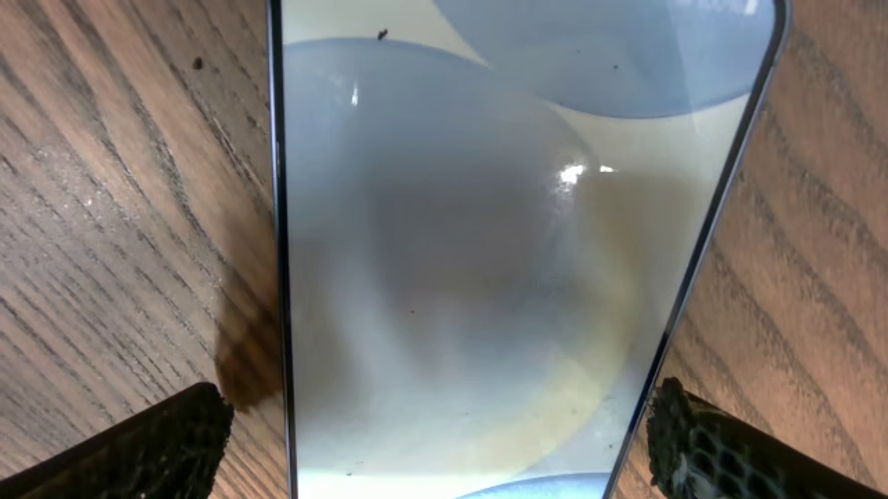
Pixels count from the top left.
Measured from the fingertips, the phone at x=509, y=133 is 58 millimetres away.
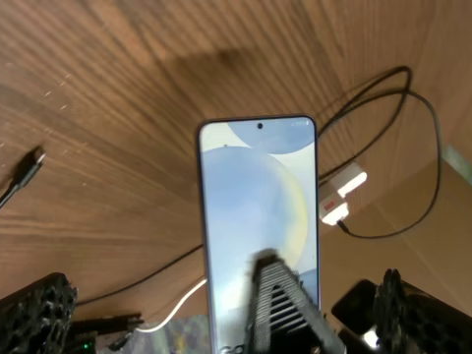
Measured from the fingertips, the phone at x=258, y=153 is 100 millimetres away.
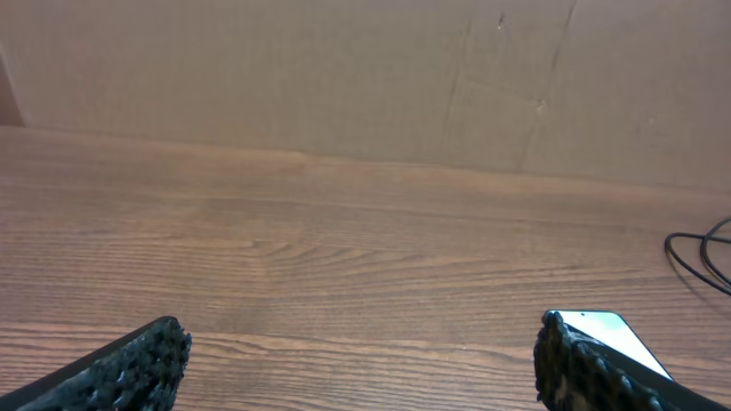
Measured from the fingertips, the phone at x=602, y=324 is 325 millimetres away.
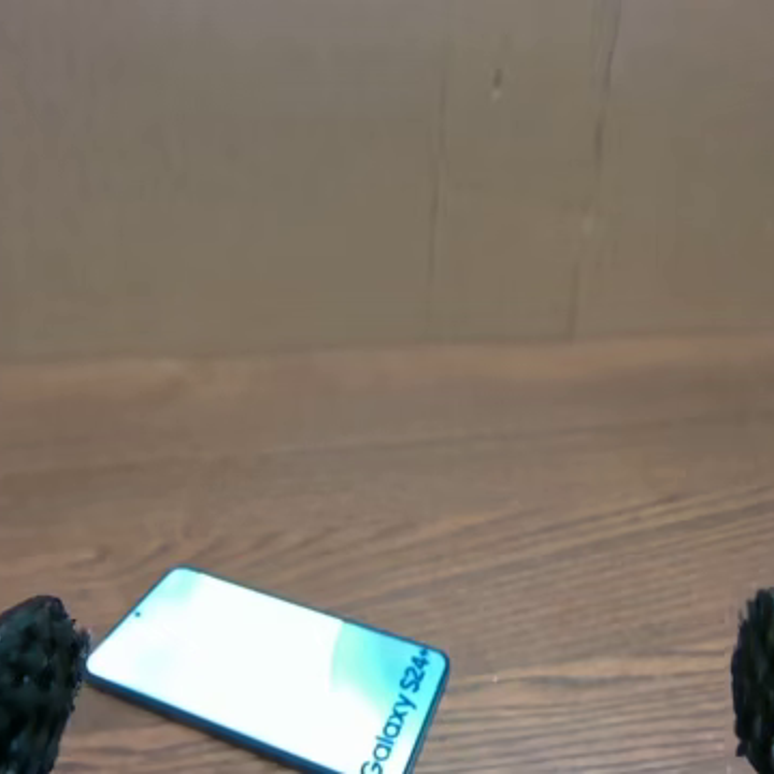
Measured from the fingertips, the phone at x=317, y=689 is 241 millimetres away.
